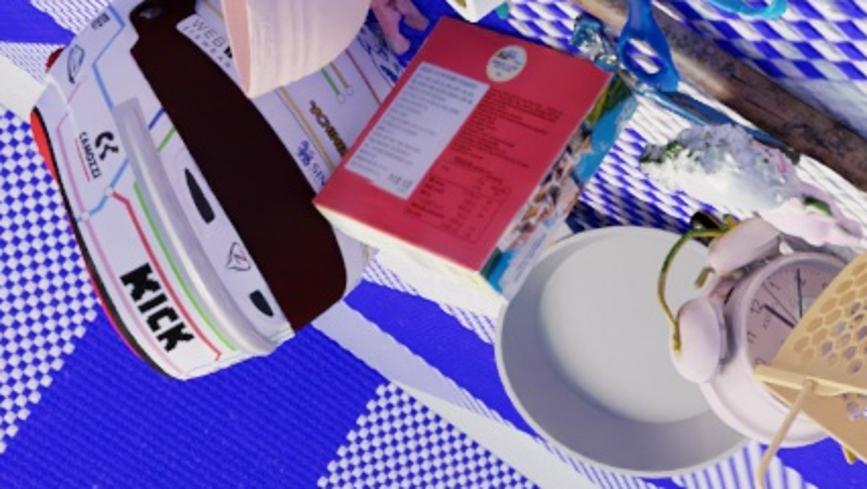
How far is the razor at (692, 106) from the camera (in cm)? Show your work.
Opposite edges: (576, 20), (795, 163)
Actual size parallel to the image plane ≈ 13.9 cm
Size in the image = sqrt((795 - 576)^2 + (163 - 20)^2) = 262 px
Focal length ≈ 1870 px
Depth = focal length * actual size / size in the image = 1870 * 13.9 / 262 = 99.2 cm
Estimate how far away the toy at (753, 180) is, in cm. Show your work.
Opposite edges: (643, 150), (866, 247)
Actual size parallel to the image plane ≈ 11.8 cm
Size in the image = sqrt((866 - 643)^2 + (247 - 150)^2) = 243 px
Depth = focal length * actual size / size in the image = 1870 * 11.8 / 243 = 90.8 cm
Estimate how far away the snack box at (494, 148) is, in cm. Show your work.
Opposite edges: (586, 59), (428, 294)
Actual size parallel to the image plane ≈ 16.4 cm
Size in the image = sqrt((586 - 428)^2 + (294 - 59)^2) = 283 px
Depth = focal length * actual size / size in the image = 1870 * 16.4 / 283 = 108.4 cm
